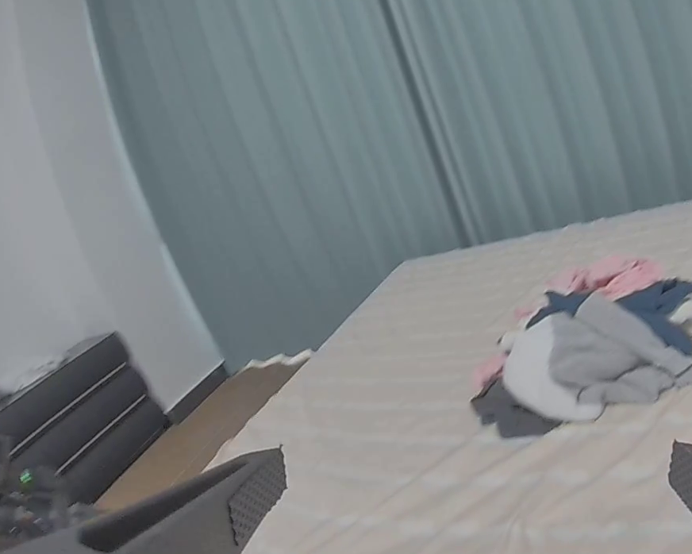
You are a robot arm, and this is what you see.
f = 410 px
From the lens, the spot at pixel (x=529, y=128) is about 1.296 m away.
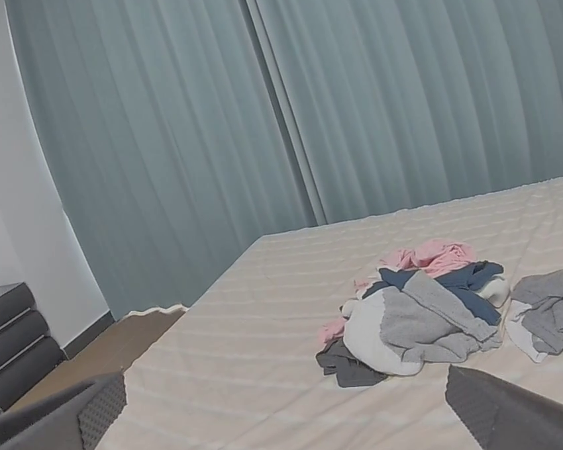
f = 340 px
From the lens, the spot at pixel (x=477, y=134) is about 1.348 m away.
